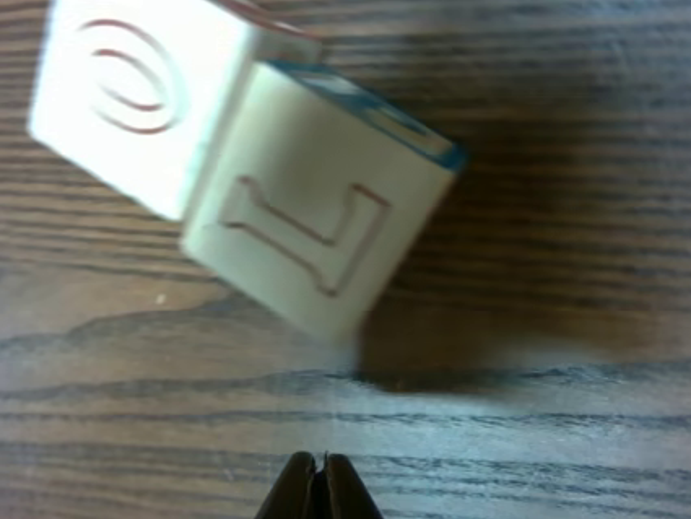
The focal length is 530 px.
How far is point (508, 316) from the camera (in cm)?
9.7
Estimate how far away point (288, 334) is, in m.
0.114
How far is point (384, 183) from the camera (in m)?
0.067
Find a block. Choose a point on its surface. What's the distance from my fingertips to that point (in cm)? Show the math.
Where the fingertips would meet: pixel (316, 482), depth ≈ 9.5 cm
Block: pixel (330, 178), depth ≈ 6.8 cm
Ahead = object depth - fingertip depth = 6.8 - 9.5 = -2.7 cm
Right of the fingertips ≈ 0.2 cm
Down from the fingertips ≈ -4.9 cm
Straight-line distance = √(ahead² + right² + down²) = √((-2.7)² + 0.2² + (-4.9)²) = 5.6 cm
